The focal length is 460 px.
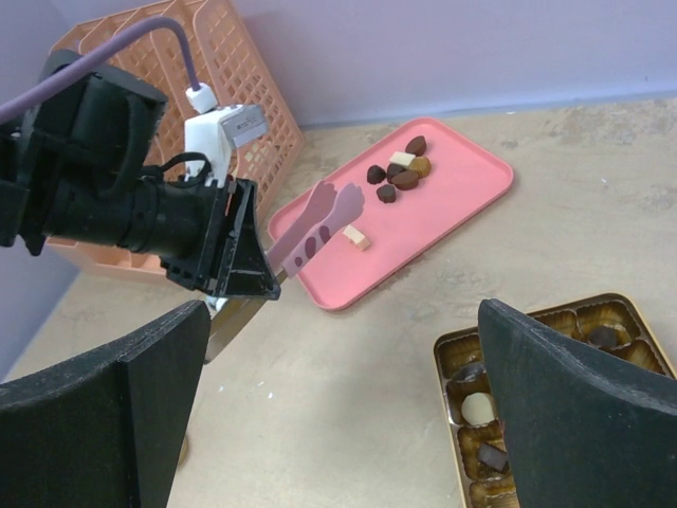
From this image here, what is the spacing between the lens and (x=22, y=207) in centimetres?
27.1

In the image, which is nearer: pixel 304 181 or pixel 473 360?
pixel 473 360

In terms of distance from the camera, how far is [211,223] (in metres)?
0.359

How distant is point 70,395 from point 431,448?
1.346ft

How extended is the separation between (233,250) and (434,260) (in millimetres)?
273

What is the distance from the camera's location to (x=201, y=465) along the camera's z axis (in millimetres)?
508

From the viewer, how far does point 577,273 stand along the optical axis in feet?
1.576

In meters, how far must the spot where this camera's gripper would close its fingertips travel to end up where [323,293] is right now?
0.439

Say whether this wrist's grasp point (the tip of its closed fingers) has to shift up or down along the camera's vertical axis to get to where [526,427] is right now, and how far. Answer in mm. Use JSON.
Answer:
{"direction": "down", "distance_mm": 24}

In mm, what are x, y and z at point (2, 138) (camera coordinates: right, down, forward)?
(-200, -69, 276)

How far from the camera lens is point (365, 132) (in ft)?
2.496

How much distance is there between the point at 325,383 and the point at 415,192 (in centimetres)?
28.6

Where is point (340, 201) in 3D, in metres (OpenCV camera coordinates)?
(0.002, -0.052, 0.457)

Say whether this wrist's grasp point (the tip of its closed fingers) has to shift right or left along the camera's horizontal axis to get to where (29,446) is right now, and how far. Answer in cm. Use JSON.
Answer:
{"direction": "left", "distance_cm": 4.6}

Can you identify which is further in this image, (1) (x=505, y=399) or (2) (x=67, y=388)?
(1) (x=505, y=399)

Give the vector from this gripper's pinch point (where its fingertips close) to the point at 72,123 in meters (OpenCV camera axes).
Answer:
(-0.162, -0.097, 0.130)

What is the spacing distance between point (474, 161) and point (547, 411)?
571 mm

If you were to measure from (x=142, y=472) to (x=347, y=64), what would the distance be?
0.715 meters

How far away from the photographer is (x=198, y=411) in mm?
552

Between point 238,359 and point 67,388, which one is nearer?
point 67,388

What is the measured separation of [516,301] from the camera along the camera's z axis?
19.17 inches

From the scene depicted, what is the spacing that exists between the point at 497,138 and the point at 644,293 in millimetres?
295

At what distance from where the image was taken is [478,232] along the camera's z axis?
21.99 inches

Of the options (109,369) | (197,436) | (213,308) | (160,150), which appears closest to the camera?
(109,369)

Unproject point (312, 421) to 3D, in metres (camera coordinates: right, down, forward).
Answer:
(-0.028, 0.180, 0.491)

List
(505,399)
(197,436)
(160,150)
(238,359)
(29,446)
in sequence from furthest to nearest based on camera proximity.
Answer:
1. (160,150)
2. (238,359)
3. (197,436)
4. (505,399)
5. (29,446)

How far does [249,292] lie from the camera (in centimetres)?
40.2
